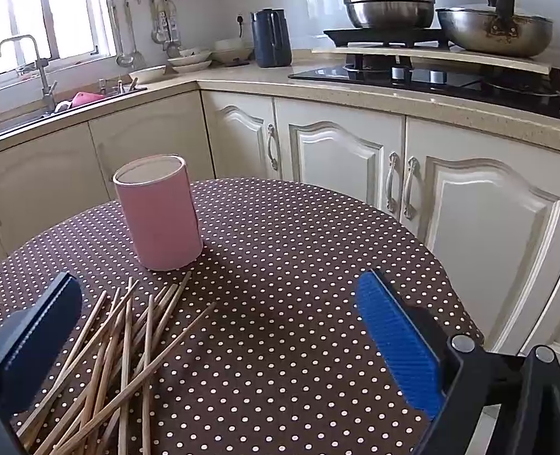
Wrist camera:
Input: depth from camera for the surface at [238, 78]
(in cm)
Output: about 101.4 cm
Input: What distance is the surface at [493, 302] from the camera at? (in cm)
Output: about 63.8 cm
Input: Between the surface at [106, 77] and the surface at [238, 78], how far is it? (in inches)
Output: about 31.9 in
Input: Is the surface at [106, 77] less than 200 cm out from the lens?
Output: yes
